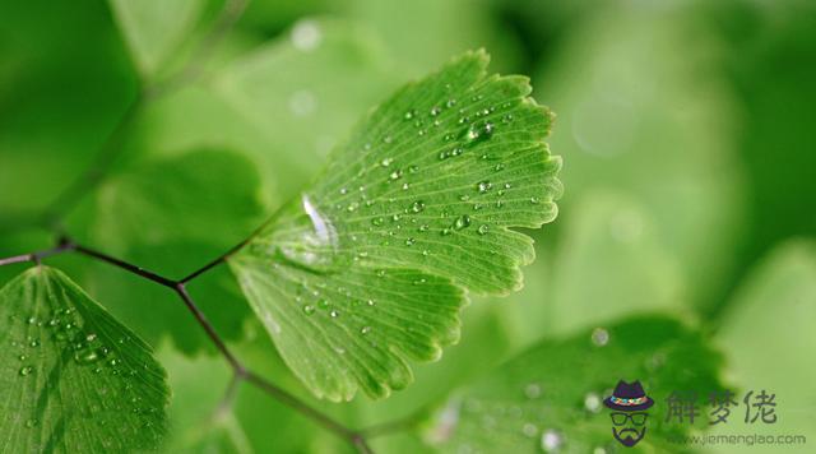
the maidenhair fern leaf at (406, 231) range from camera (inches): 2.6
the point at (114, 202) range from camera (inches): 3.1
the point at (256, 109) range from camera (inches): 3.6
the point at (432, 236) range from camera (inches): 2.6
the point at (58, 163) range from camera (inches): 3.9
